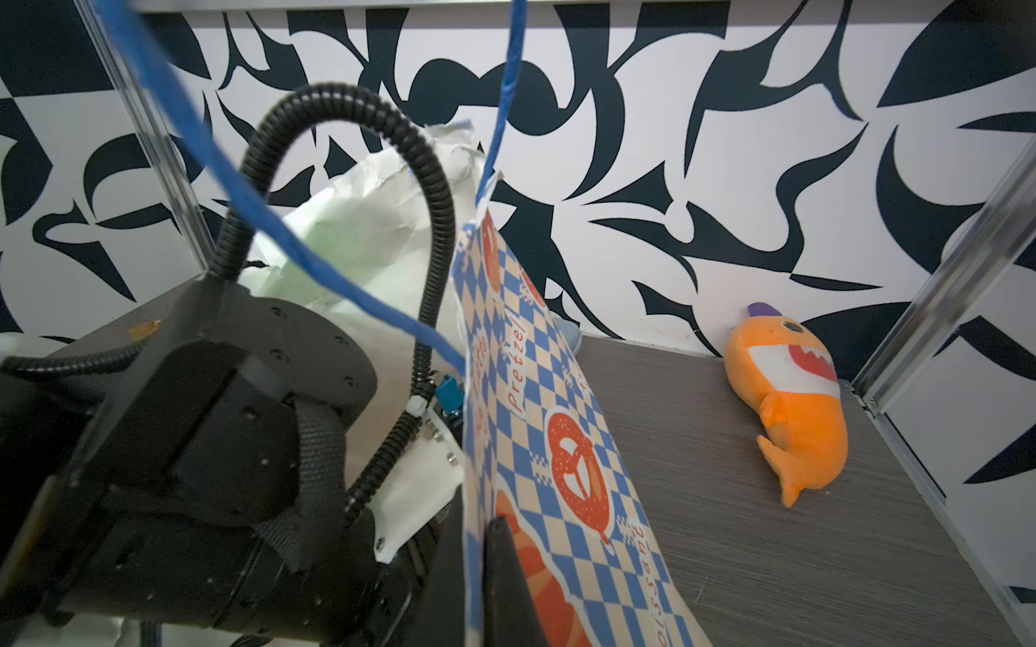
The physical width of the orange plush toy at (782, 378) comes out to 0.09 m.
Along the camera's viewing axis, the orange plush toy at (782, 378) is 0.41 m out.
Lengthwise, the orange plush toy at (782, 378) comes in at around 0.24 m.
